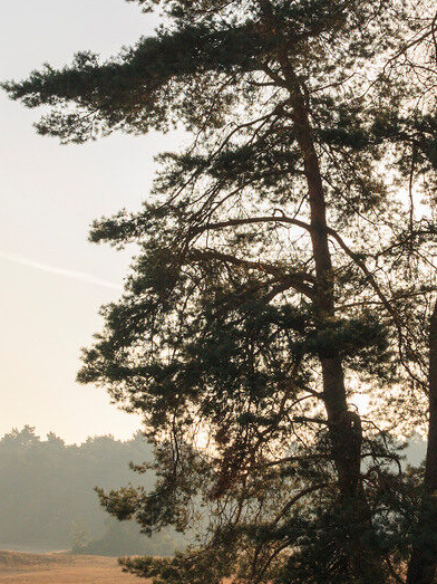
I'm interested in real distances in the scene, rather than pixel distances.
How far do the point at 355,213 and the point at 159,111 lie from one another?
4810mm

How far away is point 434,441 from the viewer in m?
19.2

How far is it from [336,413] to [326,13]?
7.87 meters

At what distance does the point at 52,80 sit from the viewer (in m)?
19.7

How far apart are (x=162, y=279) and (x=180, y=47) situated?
4.60 meters

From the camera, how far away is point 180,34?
18778mm

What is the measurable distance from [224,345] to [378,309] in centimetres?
351

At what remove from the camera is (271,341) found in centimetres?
1706

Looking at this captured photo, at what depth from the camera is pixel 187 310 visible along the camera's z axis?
18973 millimetres

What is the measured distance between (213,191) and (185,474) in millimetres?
6001

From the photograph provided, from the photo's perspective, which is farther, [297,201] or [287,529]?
[297,201]

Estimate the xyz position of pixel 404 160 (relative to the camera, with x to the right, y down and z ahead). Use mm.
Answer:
(3525, -2494, 18065)

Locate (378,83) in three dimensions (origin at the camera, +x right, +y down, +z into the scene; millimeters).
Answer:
(3390, -4420, 20211)

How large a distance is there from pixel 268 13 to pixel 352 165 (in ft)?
11.9

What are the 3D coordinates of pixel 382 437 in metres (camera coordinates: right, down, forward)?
(3.30, 2.92, 18.84)

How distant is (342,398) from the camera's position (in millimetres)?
18872

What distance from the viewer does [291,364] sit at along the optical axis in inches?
668

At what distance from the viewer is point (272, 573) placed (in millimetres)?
18177

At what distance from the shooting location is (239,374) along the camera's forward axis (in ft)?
54.1
